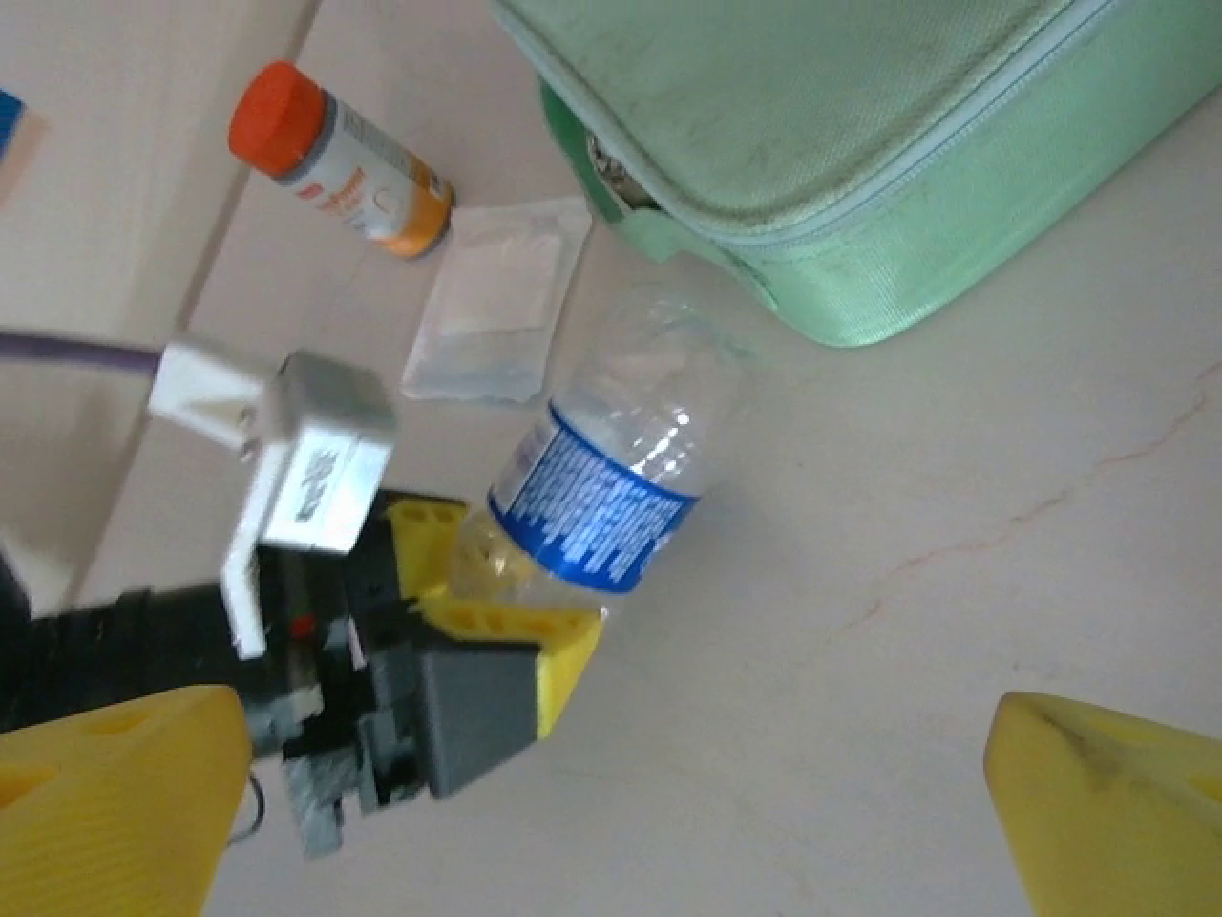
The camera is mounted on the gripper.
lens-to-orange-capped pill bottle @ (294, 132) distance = 0.348 m
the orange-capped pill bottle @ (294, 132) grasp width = 0.049 m
